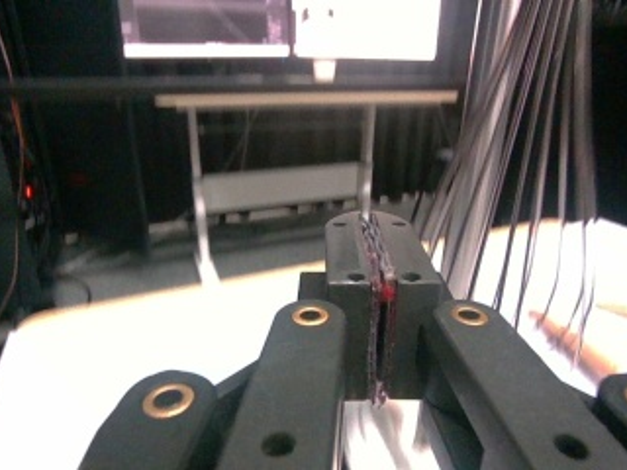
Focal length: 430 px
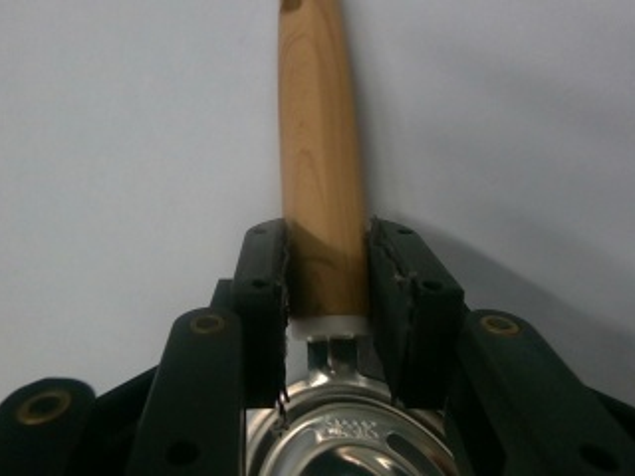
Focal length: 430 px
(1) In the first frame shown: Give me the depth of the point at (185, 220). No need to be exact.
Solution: It's roughly 211 centimetres from the lens.
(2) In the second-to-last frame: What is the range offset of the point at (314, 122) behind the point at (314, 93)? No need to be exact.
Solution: Roughly 88 centimetres.
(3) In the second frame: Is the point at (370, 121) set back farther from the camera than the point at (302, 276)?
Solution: yes
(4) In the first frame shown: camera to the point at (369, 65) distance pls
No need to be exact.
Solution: The camera is 181 centimetres from the point at (369, 65).
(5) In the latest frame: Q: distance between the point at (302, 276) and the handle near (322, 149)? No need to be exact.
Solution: Approximately 3 centimetres.
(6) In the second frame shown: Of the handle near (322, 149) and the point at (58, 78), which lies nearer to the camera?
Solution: It looks like the handle near (322, 149) is nearer.
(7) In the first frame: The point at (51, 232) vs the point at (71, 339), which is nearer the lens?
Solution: The closer one is the point at (71, 339).
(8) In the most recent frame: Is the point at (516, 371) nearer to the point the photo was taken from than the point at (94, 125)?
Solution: yes
